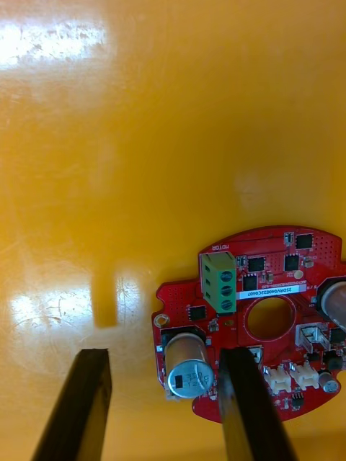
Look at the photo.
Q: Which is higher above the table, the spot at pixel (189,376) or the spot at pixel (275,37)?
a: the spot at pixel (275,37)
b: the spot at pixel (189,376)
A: b
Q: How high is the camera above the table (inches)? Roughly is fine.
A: 4 in
